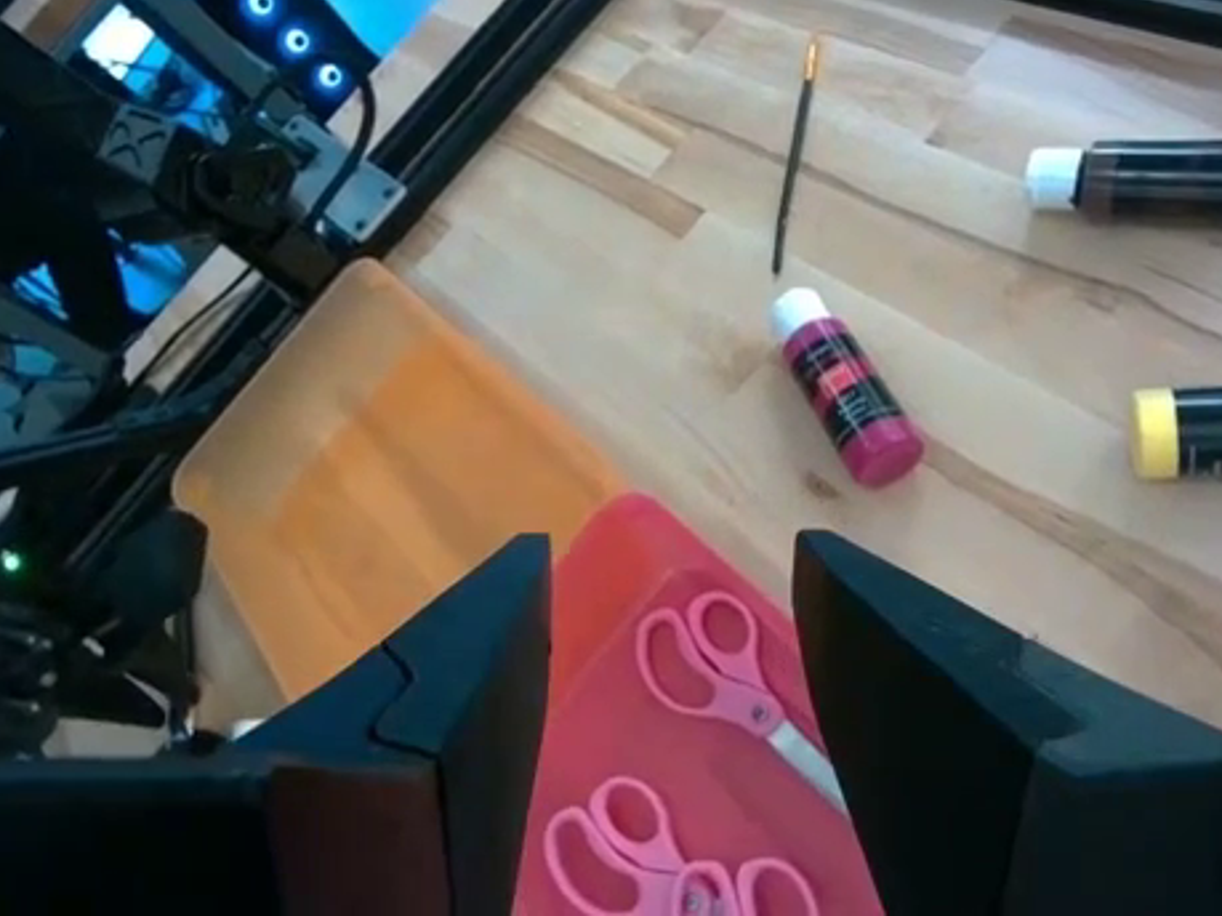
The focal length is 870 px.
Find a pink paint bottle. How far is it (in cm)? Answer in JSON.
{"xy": [874, 438], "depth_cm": 36.3}
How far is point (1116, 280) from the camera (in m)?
0.38
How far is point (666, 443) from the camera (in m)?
0.45
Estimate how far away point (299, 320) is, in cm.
60.1
